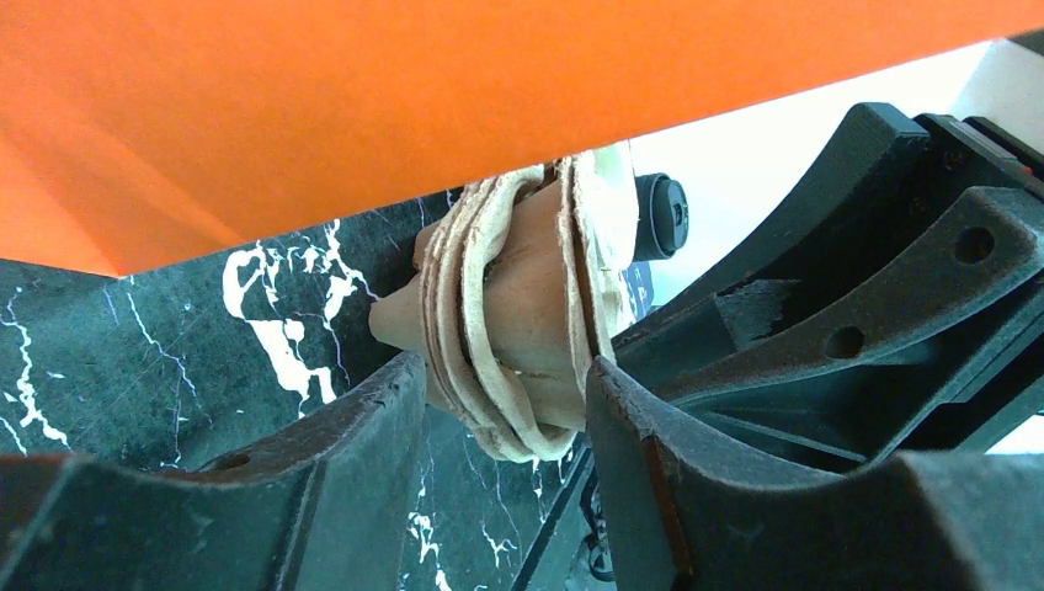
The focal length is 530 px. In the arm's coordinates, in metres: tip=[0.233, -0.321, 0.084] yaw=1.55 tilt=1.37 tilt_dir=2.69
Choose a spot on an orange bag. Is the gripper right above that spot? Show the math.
Orange bag: pixel (216, 123)
Spot straight below the gripper: (315, 372)
Error right in the picture ≈ -0.093 m
Error up in the picture ≈ 0.023 m
Picture right, in the arm's axes = (cos(yaw), sin(yaw)) = (cos(1.55), sin(1.55)) = (0.021, 1.000)
Picture up, in the arm's axes = (-sin(yaw), cos(yaw)) = (-1.000, 0.021)
Move = error right × picture right + error up × picture up = -0.093 × (0.021, 1.000) + 0.023 × (-1.000, 0.021) = (-0.025, -0.093) m
Goal = tip + move = (0.233, -0.321) + (-0.025, -0.093) = (0.208, -0.414) m
Length of the move = √((-0.025)² + (-0.093)²) = 0.096 m
Lined up (within 0.02 m)? 0.096 ≥ 0.02, so no
